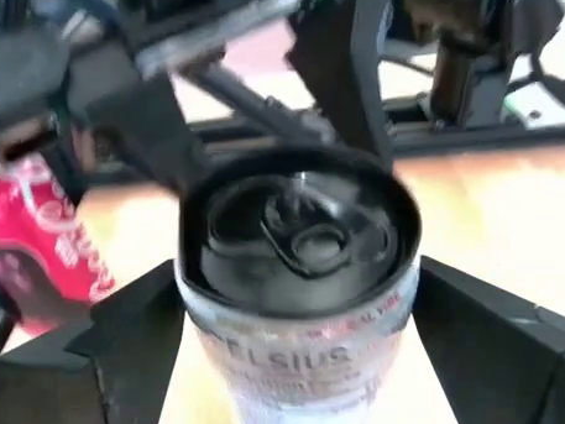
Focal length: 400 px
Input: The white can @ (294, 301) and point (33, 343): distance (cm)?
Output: around 4.8 cm
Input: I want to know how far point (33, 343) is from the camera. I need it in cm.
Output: around 6.1 cm
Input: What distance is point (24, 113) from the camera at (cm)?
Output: around 10.1 cm
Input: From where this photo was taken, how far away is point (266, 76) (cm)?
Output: around 46.7 cm
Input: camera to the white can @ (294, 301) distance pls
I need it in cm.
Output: around 8.4 cm
